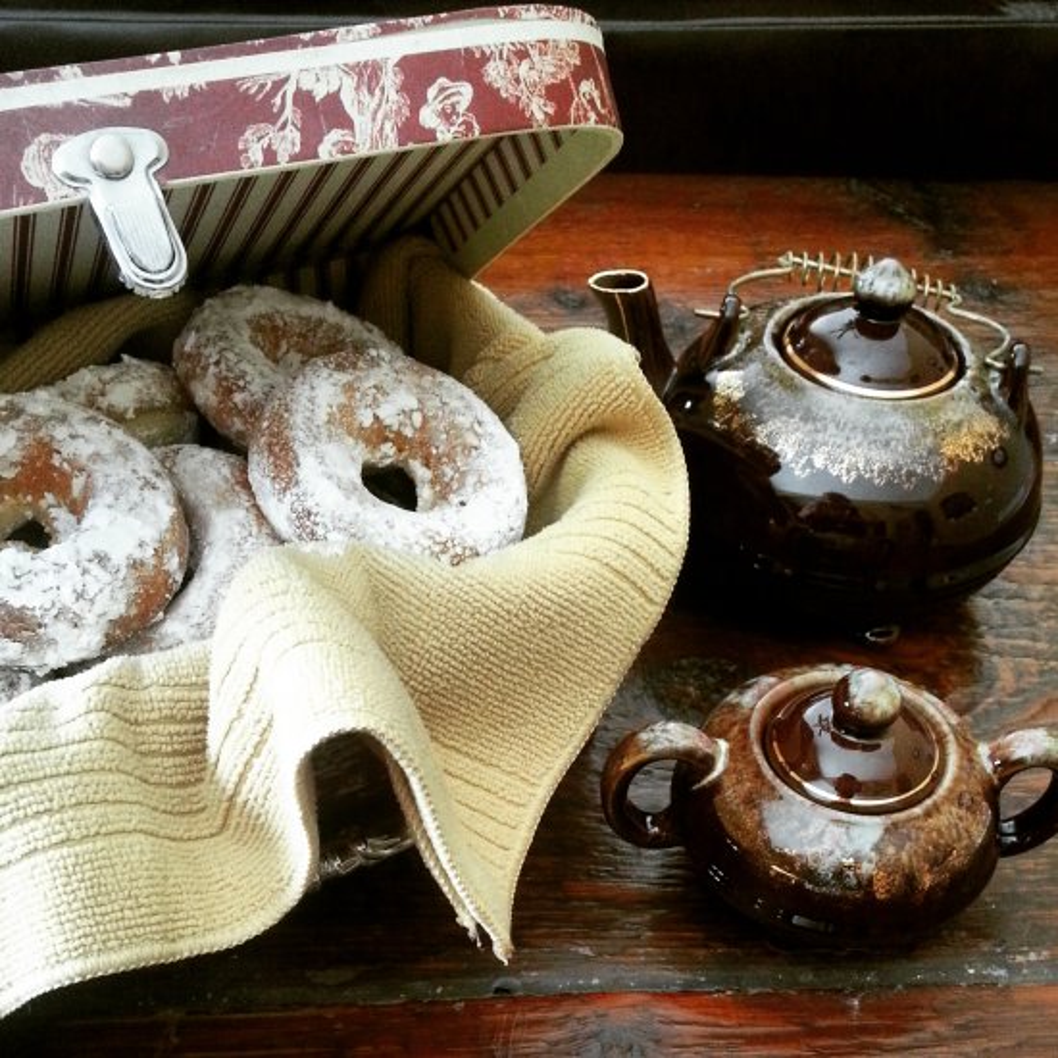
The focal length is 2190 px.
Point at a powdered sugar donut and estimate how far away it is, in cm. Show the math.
Position in the image: (391, 445)
Edge pixels: (258, 429), (524, 491)
Apparent size = √((524 − 258)² + (491 − 429)²) = 273 px
Real size ≈ 9.2 cm
Distance = focal length × real size ÷ apparent size = 2190 × 9.2 ÷ 273 = 73.8 cm
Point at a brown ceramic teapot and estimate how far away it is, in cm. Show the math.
Position in the image: (843, 439)
Edge pixels: (589, 281), (1032, 531)
Apparent size = √((1032 − 589)² + (531 − 281)²) = 509 px
Real size ≈ 17.9 cm
Distance = focal length × real size ÷ apparent size = 2190 × 17.9 ÷ 509 = 77.0 cm
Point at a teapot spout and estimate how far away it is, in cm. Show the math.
Position in the image: (635, 320)
Edge pixels: (610, 270), (666, 383)
Apparent size = √((666 − 610)² + (383 − 270)²) = 126 px
Real size ≈ 4.7 cm
Distance = focal length × real size ÷ apparent size = 2190 × 4.7 ÷ 126 = 81.7 cm
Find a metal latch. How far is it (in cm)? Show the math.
Position in the image: (127, 204)
Edge pixels: (95, 129), (168, 295)
Apparent size = √((168 − 95)² + (295 − 129)²) = 181 px
Real size ≈ 5.5 cm
Distance = focal length × real size ÷ apparent size = 2190 × 5.5 ÷ 181 = 66.5 cm
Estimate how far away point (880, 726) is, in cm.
67.0
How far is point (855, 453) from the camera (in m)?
0.755
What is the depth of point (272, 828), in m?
0.645
